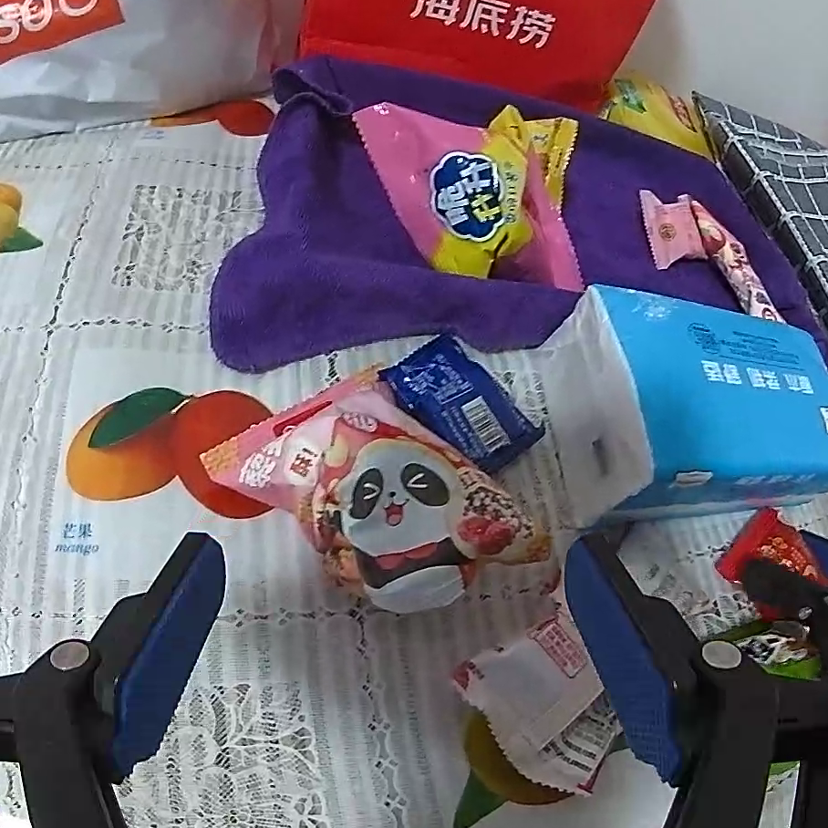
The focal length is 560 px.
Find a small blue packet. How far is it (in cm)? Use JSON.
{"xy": [438, 385], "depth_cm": 21.1}
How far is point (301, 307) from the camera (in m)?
0.21
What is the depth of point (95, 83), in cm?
25.8
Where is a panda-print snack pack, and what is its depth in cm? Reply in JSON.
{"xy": [402, 521], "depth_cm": 15.6}
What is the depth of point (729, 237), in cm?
32.8
